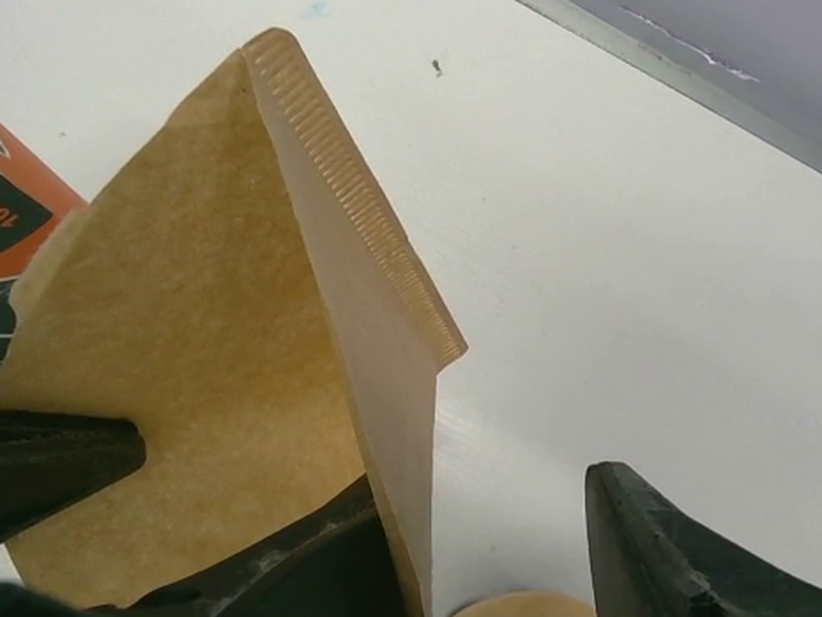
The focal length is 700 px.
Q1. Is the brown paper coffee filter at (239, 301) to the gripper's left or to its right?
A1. Left

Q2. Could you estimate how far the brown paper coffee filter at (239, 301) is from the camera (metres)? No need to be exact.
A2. Roughly 0.13 meters

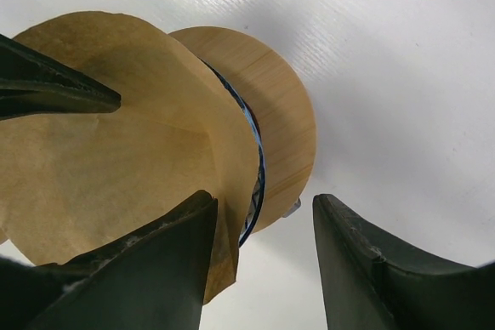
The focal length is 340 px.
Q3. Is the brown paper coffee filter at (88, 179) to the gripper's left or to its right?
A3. Left

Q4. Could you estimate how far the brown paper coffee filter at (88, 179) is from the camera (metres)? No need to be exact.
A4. Roughly 0.14 meters

